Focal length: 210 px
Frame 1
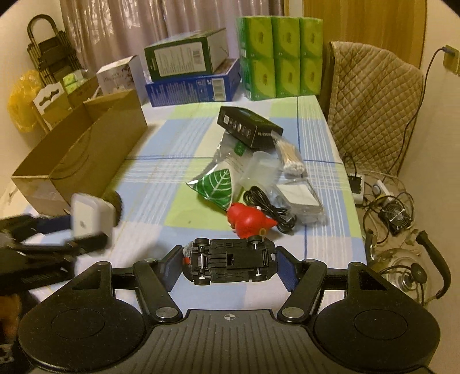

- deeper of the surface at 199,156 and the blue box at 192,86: the blue box at 192,86
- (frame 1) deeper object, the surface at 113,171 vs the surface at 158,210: the surface at 113,171
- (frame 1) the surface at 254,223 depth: 27.8 cm
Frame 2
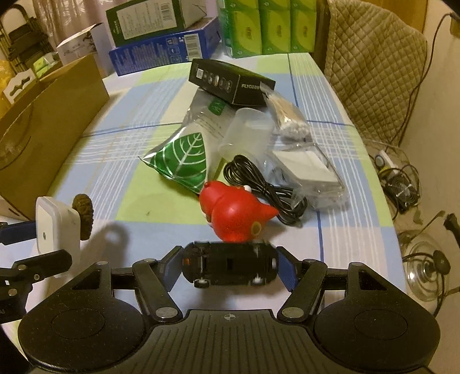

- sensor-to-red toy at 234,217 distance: 17.0 cm
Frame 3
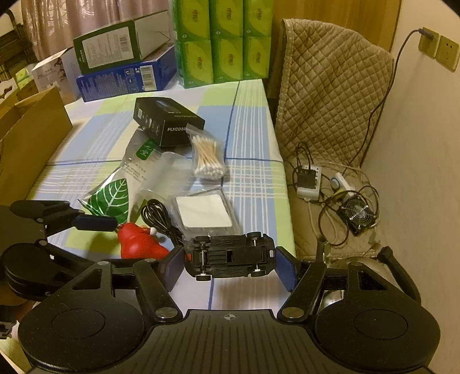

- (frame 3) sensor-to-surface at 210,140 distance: 32.8 cm
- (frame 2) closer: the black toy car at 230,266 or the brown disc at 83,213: the black toy car
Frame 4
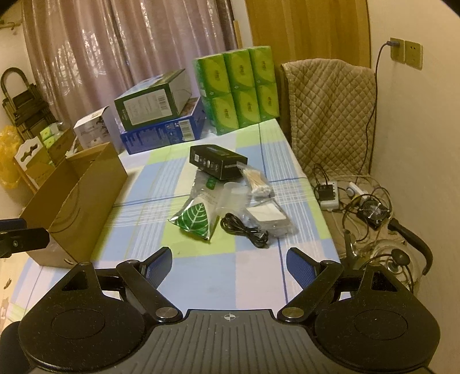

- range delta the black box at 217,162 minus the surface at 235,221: 7.6 cm
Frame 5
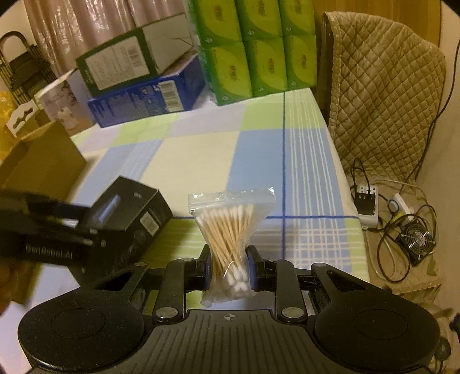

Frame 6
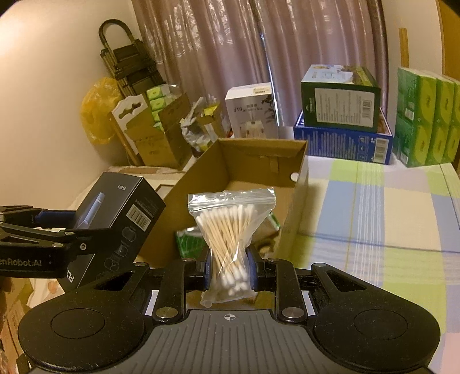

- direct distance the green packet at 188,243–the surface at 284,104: 144.5 cm
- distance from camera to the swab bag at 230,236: 14.1 cm
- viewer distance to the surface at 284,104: 149.0 cm
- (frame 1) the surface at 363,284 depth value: 7.2 cm
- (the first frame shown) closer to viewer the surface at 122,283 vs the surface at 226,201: the surface at 122,283
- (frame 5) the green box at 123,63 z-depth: 34.8 cm
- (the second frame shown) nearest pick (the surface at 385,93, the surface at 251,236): the surface at 251,236
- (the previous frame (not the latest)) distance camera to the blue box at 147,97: 41.8 cm
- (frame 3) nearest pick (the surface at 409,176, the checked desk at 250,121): the checked desk at 250,121
